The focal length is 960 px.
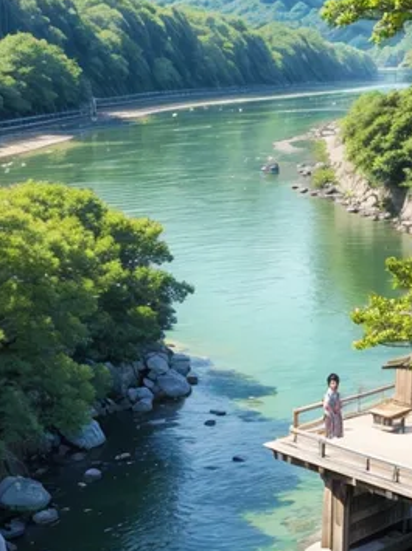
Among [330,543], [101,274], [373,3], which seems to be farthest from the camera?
[101,274]

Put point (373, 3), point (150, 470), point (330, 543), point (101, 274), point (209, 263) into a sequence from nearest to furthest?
point (373, 3), point (330, 543), point (150, 470), point (101, 274), point (209, 263)

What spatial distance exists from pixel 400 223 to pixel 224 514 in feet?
142

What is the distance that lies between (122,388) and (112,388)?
1.36ft

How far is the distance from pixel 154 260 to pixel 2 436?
1385 centimetres

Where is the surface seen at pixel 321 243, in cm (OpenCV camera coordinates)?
(734, -201, 6174)

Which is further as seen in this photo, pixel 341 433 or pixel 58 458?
pixel 58 458

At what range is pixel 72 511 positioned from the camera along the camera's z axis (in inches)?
1079

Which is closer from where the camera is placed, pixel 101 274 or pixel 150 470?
pixel 150 470

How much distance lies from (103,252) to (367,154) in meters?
39.2

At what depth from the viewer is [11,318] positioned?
85.7 feet

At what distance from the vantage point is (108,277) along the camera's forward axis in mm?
34751

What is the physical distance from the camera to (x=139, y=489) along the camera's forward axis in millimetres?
28781

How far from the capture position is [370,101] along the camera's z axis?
76.6 meters

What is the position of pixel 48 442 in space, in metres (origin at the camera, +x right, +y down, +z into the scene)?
(-5.17, 5.50, 31.28)

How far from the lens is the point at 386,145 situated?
6905 centimetres

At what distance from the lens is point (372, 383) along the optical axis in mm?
35707

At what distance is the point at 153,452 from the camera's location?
31.5m

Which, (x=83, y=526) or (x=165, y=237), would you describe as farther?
(x=165, y=237)

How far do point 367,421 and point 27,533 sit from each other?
9.85 meters

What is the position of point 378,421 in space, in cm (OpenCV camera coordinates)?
(446, 376, 2471)

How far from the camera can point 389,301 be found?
50.1ft

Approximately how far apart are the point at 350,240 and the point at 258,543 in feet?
129
